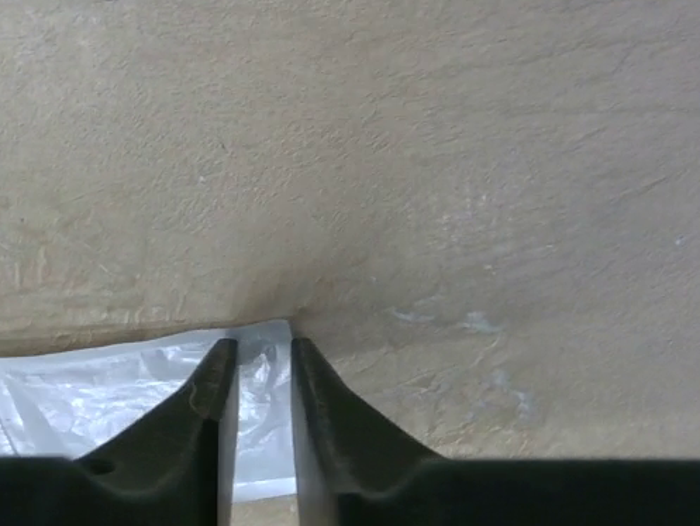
I'm trying to figure out if the spot at pixel (121, 364) or the spot at pixel (309, 38) is closer to the camera. Which? the spot at pixel (309, 38)
What's the z-distance of the bag at pixel (72, 398) from the camera? approximately 15.5 cm
Please verify whether the lens is less than 9.8 cm from the spot at pixel (572, 380). Reply YES or NO. NO
